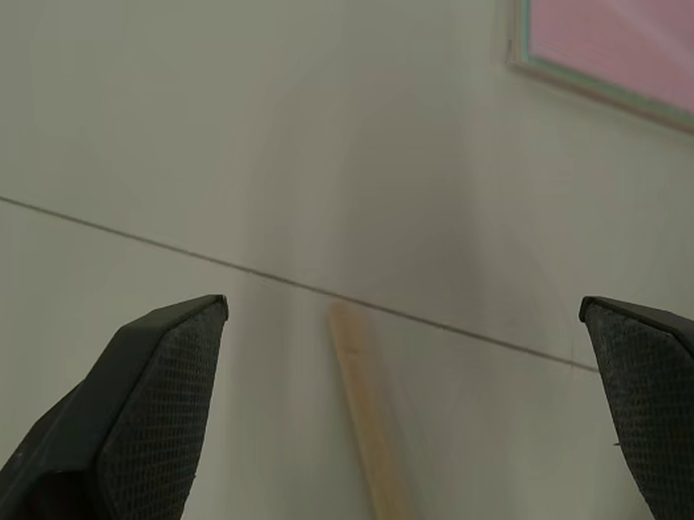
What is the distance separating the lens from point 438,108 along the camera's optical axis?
233 millimetres

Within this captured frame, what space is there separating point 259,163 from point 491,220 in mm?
94

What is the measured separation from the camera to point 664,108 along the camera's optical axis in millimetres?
254

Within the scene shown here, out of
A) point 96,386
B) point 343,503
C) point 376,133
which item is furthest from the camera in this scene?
point 376,133

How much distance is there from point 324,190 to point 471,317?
73 millimetres

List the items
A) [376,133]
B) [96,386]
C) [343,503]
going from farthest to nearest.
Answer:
[376,133] → [343,503] → [96,386]

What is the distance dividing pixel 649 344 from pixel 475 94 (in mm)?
185

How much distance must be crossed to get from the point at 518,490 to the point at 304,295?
0.095 meters

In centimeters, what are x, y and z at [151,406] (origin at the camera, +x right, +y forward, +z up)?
(-2.6, 6.9, -1.9)

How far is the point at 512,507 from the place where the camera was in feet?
0.536

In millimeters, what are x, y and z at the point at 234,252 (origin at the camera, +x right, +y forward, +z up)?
(-39, 182, 2)

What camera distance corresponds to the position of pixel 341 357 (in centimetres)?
17.3

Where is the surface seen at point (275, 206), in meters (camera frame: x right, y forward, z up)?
(-0.026, 0.194, 0.020)

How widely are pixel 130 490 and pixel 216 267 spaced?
0.119m

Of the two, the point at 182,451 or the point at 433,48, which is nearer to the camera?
the point at 182,451

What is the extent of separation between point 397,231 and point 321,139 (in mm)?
48

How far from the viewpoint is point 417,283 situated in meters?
0.192

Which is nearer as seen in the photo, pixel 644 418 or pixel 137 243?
pixel 644 418

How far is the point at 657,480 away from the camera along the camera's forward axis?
0.076m

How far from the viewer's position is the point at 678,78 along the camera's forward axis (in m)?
0.261

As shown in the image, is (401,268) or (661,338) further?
(401,268)

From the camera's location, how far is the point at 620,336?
89 mm

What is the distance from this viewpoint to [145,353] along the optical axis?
7.2 cm
